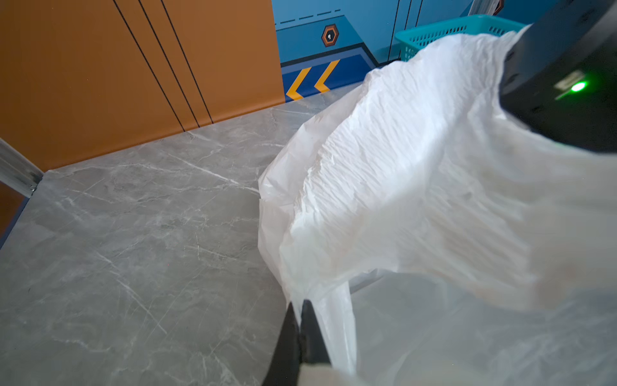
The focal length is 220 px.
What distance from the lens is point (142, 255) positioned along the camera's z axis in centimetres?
32.8

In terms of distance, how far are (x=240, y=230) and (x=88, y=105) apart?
1.421 ft

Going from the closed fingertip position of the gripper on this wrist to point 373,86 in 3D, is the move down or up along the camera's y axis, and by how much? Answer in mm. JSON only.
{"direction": "up", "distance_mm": 117}

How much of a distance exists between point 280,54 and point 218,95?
176 millimetres

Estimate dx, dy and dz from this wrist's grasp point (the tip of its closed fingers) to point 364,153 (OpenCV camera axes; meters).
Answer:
(0.041, -0.072, 0.046)

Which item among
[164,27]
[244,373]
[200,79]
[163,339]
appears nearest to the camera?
[244,373]

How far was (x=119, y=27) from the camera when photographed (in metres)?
0.394

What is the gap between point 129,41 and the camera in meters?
0.411

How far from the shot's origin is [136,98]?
47.6 centimetres

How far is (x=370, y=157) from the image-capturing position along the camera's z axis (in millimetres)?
141

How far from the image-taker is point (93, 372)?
242mm

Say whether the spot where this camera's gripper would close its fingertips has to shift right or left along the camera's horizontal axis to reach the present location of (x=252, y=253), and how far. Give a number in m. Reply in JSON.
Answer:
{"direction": "left", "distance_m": 0.072}

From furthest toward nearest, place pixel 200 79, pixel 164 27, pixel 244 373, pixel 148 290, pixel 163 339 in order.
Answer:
1. pixel 200 79
2. pixel 164 27
3. pixel 148 290
4. pixel 163 339
5. pixel 244 373

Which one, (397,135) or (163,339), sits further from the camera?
(163,339)

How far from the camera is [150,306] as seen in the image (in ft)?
0.921

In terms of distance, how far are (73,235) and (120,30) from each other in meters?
0.352

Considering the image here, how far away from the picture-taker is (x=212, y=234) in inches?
13.43

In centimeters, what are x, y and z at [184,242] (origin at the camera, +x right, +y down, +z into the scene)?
(-18.2, 7.7, 33.7)

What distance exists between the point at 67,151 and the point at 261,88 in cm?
46.7

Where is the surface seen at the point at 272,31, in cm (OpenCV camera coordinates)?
(-6.5, -33.1, 48.3)

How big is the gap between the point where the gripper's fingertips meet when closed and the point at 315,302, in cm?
0.8

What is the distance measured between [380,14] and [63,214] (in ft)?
2.604

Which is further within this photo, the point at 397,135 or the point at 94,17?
the point at 94,17

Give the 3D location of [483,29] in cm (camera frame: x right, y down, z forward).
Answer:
(46.3, -38.1, 54.8)

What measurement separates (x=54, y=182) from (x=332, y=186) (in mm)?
622

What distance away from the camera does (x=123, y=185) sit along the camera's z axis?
428mm

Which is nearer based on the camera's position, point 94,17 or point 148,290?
point 148,290
